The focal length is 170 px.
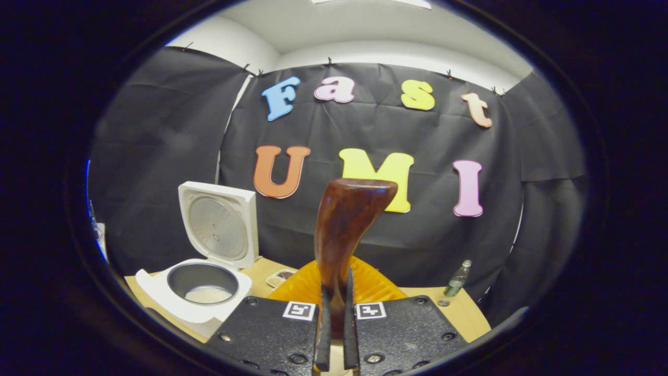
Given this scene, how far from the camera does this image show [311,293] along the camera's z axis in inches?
3.27

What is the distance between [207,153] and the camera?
2.336ft

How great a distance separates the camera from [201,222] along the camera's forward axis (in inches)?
11.04

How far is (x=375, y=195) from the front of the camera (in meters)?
0.071

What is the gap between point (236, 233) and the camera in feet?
0.934

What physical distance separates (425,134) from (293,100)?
0.741 meters

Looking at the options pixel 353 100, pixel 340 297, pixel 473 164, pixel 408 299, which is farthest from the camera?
pixel 353 100

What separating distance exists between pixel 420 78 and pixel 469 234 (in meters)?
1.034

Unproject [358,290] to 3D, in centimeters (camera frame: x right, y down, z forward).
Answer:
(1.5, 7.0, 8.7)

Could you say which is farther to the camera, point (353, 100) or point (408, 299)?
point (353, 100)

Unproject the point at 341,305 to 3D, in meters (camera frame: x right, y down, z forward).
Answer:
(0.004, 0.075, 0.076)

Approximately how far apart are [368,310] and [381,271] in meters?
0.747

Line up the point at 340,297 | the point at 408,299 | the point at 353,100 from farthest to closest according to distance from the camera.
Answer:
the point at 353,100 > the point at 340,297 > the point at 408,299

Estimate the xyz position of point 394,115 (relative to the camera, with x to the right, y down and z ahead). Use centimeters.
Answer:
(29.6, -43.1, 71.9)

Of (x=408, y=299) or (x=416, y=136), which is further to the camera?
(x=416, y=136)

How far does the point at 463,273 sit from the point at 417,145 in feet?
2.129

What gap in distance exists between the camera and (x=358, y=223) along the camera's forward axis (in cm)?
7.5

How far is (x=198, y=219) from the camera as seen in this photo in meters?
0.278

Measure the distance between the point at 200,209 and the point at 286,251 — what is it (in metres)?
0.577

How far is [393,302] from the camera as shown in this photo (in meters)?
0.064

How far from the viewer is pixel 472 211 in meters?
0.593

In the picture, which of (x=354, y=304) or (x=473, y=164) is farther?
(x=473, y=164)

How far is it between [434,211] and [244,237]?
2.388ft
